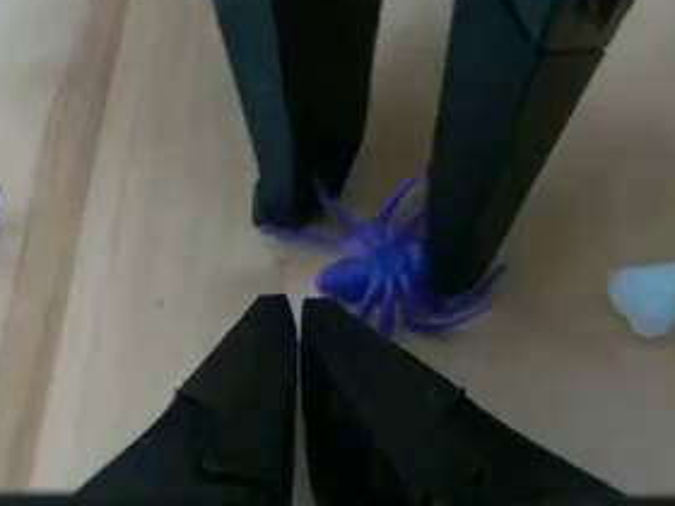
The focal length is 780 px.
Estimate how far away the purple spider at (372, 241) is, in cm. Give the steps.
Physical span ≈ 2.9 cm
Endpoints: (318, 187), (456, 325)
Span in the image = √((456 - 318)² + (325 - 187)²) = 195 px
Distance = focal length · physical span / span in the image = 780 · 2.9 / 195 = 11.6 cm
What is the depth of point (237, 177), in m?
0.13
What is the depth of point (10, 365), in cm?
12.1
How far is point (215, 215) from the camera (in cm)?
12.7
